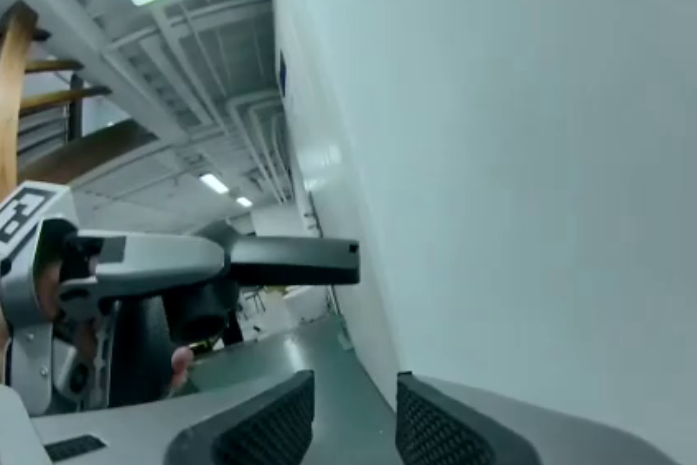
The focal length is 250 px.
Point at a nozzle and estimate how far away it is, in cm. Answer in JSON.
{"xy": [294, 256], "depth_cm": 17.7}
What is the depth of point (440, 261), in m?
0.342
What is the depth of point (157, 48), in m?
1.063
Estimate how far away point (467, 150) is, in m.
0.232
